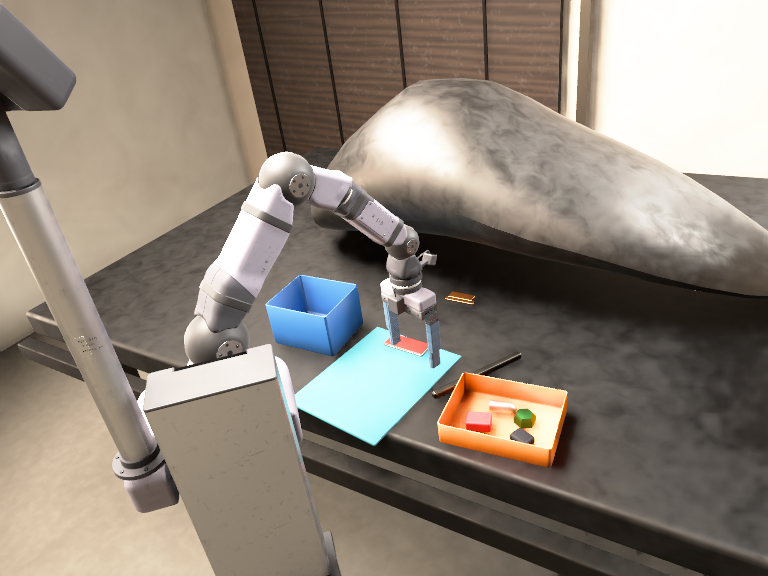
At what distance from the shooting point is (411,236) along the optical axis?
3.921 ft

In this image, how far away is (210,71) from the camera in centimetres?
425.0

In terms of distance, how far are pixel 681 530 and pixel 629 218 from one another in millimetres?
742

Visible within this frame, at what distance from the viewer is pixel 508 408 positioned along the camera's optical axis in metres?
1.332

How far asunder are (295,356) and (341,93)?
2.623 m

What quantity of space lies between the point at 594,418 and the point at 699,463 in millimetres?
216

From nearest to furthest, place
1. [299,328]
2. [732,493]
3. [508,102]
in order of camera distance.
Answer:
1. [732,493]
2. [299,328]
3. [508,102]

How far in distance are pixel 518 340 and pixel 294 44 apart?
2.966 m

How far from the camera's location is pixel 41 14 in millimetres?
3217

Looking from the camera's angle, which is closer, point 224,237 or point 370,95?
point 224,237

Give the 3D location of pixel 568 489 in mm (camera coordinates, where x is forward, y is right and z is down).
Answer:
(1159, 355, 388)

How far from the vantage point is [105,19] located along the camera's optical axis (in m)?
3.526

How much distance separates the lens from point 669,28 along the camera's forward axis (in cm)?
280.8

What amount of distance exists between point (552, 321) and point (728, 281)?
0.428 metres

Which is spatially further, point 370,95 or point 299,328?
point 370,95

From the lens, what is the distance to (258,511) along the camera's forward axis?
0.970 m

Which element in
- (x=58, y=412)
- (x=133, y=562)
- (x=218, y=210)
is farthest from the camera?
(x=58, y=412)

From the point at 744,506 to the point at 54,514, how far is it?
2.296 m

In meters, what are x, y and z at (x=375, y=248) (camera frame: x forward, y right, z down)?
(2.133, -0.030, -0.140)

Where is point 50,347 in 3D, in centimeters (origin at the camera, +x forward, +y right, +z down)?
(200.4, -111.0, 19.8)

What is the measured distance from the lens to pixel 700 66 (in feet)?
9.255

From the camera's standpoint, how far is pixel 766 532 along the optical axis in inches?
40.69

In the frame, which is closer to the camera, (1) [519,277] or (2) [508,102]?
(2) [508,102]
